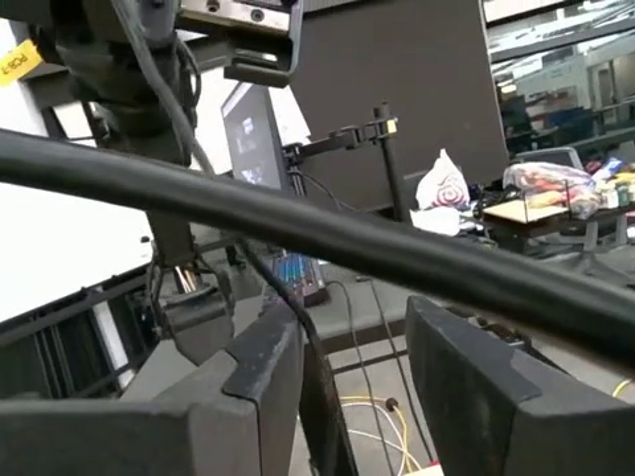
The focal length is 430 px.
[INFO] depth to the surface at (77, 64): 0.19 meters
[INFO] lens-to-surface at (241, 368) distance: 0.07 meters
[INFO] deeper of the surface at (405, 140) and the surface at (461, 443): the surface at (405, 140)
